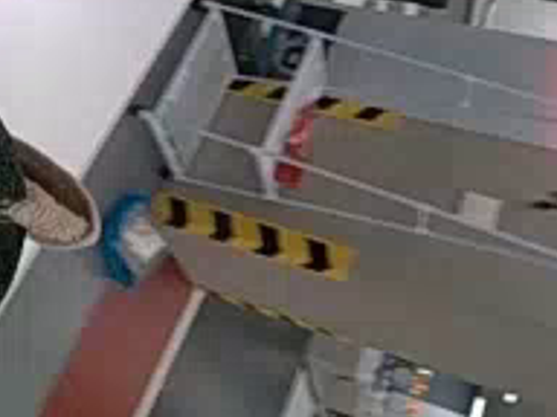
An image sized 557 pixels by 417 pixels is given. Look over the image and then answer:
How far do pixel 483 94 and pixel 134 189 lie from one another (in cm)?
134.2

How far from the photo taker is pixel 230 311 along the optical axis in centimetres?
382.7

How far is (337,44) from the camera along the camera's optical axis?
2581mm

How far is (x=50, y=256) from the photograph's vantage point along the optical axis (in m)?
1.89

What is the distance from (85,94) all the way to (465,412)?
13.59 metres

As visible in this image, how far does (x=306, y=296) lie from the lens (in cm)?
258.1

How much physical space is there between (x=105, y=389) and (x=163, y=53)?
134.9 cm

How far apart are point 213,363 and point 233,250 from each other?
1576 millimetres

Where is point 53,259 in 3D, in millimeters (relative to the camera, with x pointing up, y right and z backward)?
(-158, -698, -1911)

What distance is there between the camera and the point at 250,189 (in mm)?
2375

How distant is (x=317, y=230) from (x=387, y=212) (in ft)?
0.84

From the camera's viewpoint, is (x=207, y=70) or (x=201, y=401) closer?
(x=207, y=70)

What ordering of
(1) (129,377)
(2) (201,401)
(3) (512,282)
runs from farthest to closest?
(2) (201,401), (1) (129,377), (3) (512,282)

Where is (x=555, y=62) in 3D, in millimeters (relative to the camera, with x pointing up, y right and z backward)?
(559, 1051, -2458)

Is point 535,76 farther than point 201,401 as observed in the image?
No

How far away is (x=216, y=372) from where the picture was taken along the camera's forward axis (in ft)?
12.72

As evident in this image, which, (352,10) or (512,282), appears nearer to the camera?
(512,282)

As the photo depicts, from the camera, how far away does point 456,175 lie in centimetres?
233.4

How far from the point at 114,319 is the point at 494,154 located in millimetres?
1564

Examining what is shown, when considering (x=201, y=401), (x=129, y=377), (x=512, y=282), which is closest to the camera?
(x=512, y=282)

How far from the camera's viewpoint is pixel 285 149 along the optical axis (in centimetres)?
223.3

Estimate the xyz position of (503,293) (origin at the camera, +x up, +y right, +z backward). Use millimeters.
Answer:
(-277, 722, -2077)

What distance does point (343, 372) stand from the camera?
23.537ft
